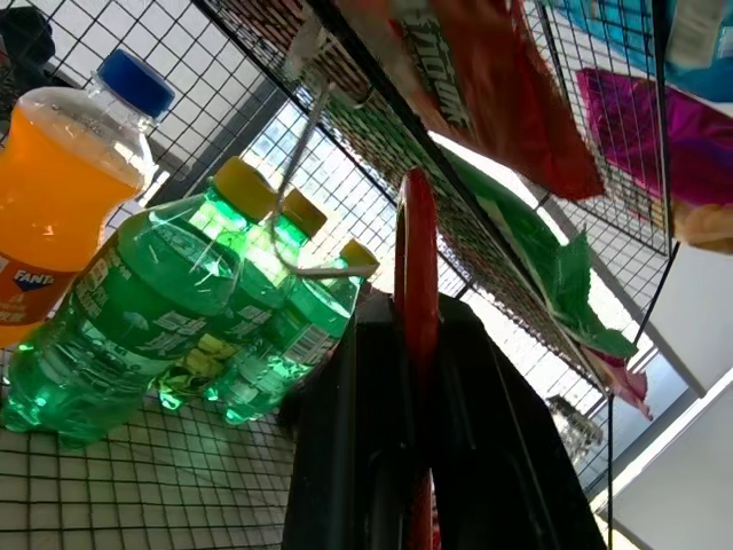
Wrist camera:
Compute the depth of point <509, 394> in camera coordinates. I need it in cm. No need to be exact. It's about 7cm away.
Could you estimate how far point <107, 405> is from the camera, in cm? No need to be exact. It's 21cm away.
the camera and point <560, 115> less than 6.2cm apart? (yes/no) No.
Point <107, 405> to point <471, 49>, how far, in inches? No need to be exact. I get 8in.
